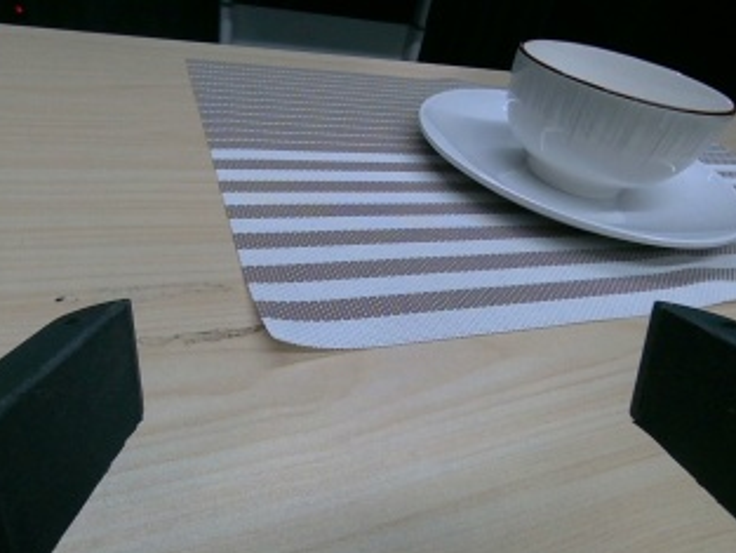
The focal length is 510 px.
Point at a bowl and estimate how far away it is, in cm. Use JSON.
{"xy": [617, 121], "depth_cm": 24.3}
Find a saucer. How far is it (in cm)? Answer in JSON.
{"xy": [687, 212], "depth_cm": 29.7}
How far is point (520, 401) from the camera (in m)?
0.17
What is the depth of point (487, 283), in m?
0.22
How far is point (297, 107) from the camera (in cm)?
34.3
